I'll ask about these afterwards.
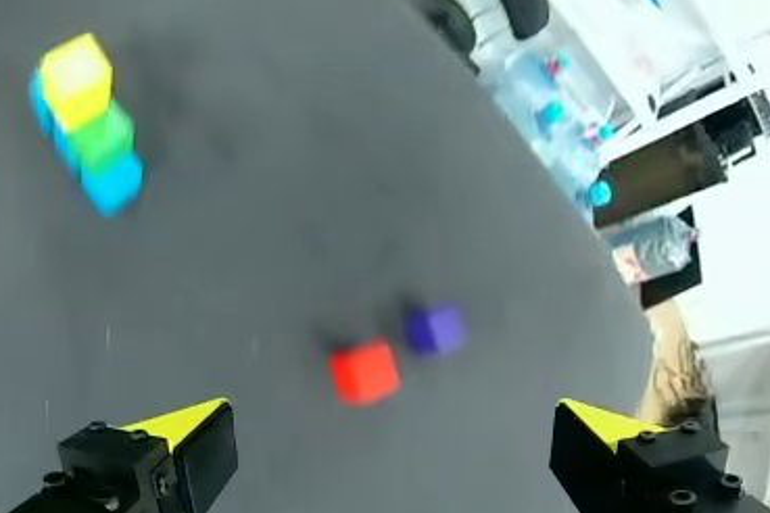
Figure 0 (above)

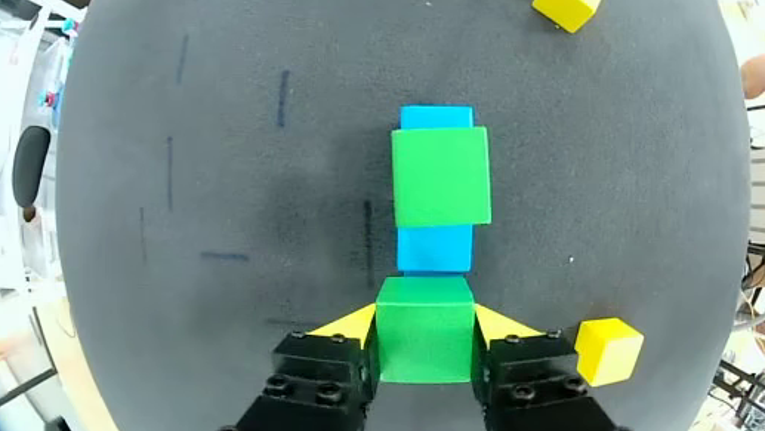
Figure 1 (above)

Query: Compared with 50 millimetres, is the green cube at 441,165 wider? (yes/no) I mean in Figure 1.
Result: No
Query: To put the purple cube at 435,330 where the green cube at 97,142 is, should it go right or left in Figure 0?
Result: left
